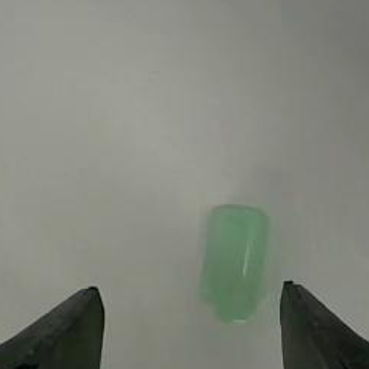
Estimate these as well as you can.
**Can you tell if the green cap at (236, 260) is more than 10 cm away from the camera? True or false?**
true

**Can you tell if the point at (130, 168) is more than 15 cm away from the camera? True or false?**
true

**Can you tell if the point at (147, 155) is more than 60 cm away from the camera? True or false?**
false

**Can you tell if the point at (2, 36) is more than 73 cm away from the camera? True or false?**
false

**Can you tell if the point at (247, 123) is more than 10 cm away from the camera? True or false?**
true

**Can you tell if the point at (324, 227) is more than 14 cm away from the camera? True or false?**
true

